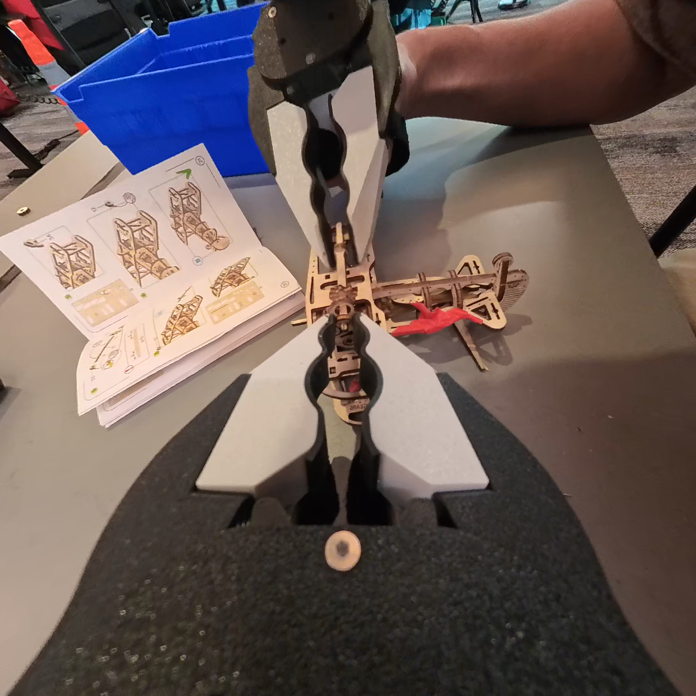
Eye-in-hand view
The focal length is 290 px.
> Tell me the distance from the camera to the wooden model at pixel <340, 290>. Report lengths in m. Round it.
0.16
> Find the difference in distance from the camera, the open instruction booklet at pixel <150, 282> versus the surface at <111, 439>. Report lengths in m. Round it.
0.05
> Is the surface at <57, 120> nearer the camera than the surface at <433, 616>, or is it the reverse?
surface at <433, 616>
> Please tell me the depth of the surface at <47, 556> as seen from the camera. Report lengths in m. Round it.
0.16
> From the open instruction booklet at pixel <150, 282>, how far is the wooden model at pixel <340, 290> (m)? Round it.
0.19
